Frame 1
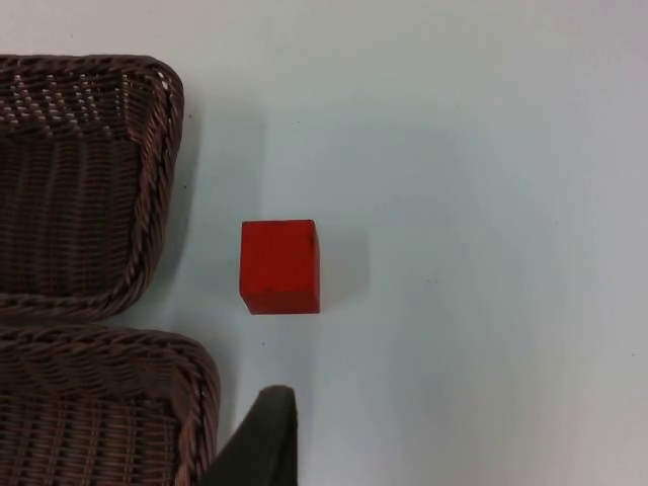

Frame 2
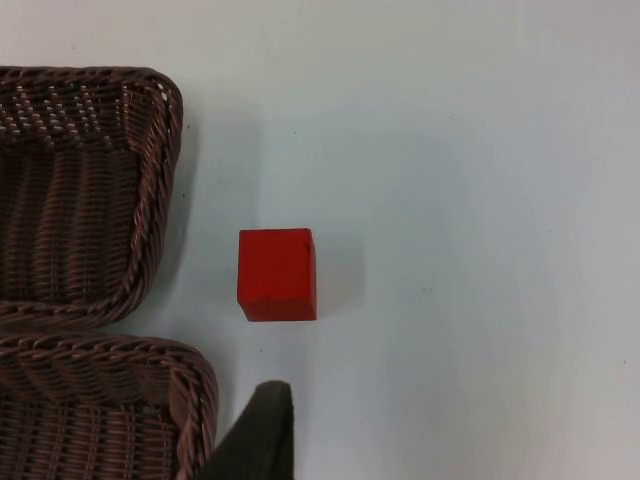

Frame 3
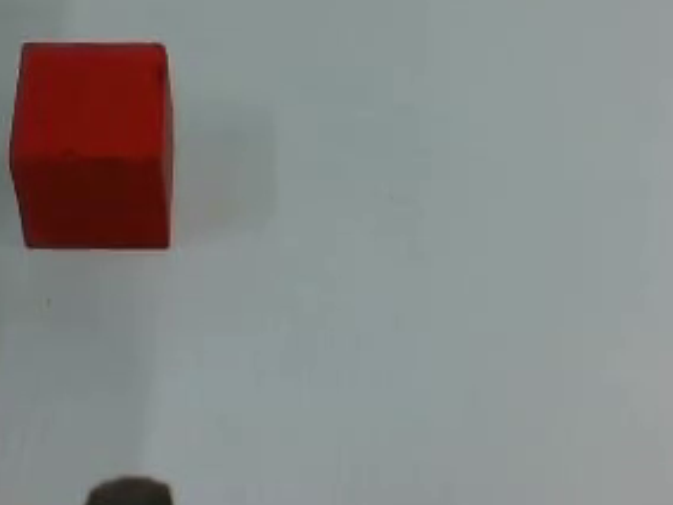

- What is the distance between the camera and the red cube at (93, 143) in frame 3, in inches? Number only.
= 17.4
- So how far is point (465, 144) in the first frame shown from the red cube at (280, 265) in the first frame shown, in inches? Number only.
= 7.3
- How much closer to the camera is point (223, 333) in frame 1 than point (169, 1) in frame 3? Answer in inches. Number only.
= 5.0
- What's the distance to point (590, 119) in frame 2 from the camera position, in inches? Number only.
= 19.0
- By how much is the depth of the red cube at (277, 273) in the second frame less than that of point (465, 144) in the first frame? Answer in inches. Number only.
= 3.3
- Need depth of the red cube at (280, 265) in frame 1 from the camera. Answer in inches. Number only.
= 15.4
